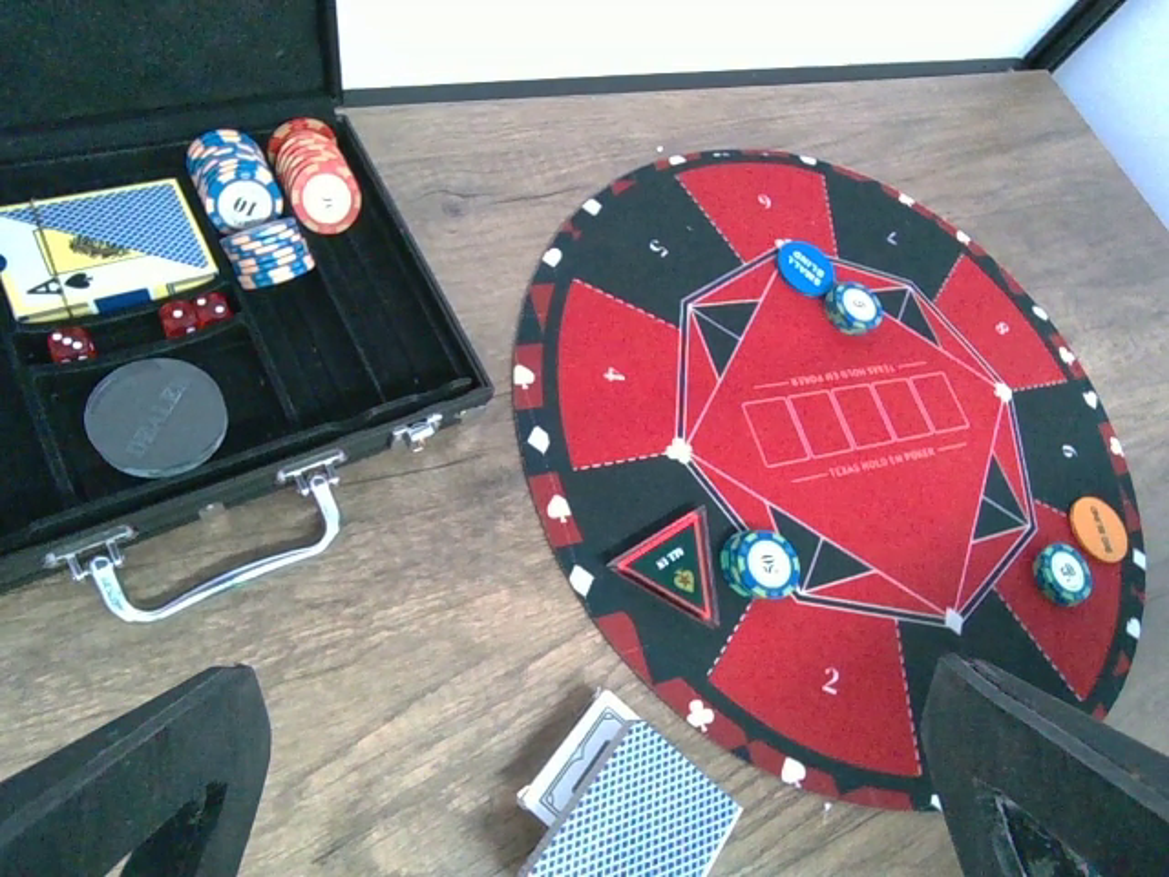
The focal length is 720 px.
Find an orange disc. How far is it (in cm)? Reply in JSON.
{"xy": [1098, 528], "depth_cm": 51.8}
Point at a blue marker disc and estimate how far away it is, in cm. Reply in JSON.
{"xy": [806, 265], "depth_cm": 53.4}
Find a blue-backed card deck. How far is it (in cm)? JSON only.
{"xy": [103, 251], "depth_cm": 35.9}
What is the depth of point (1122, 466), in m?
0.558
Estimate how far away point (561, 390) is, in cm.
43.3
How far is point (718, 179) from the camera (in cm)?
55.2
